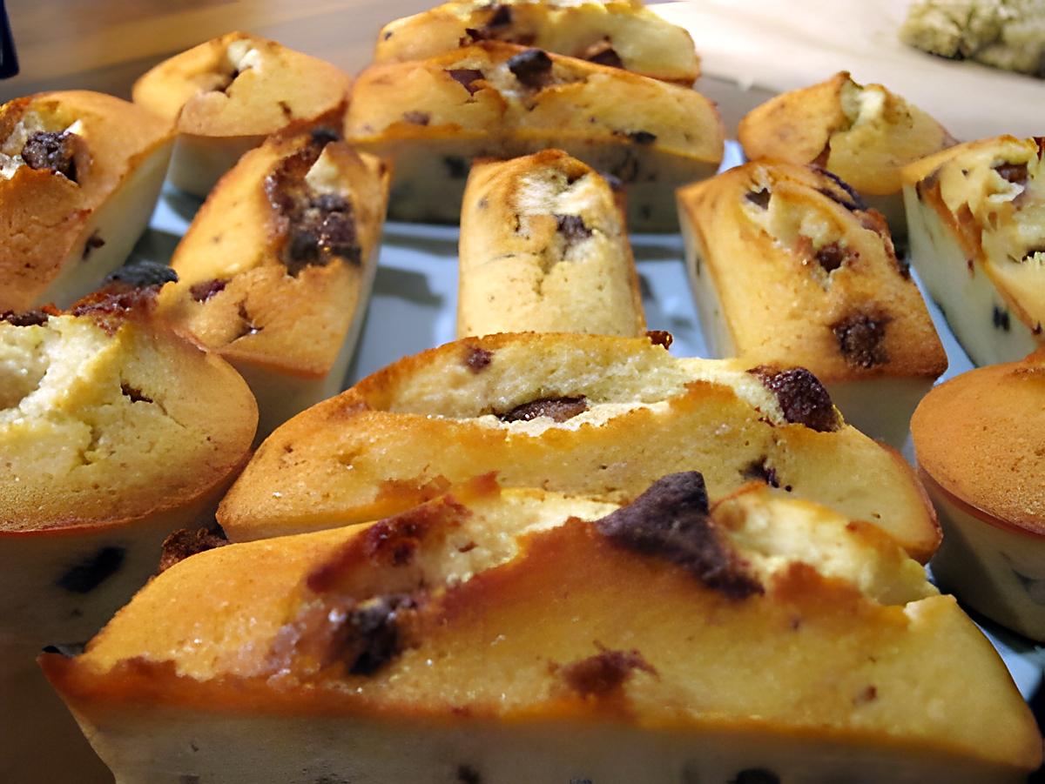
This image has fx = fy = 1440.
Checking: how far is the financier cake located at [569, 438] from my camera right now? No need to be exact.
20 cm
